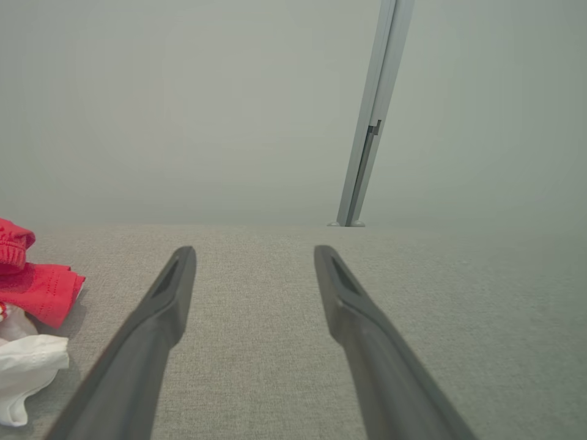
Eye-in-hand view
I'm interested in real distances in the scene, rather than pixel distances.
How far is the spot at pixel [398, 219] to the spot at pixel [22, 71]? Around 932 mm
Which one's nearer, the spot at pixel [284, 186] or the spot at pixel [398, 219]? The spot at pixel [284, 186]
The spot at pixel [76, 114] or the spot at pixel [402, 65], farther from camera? The spot at pixel [402, 65]
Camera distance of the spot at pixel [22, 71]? Around 526 mm
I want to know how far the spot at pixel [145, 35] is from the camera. Around 556 mm
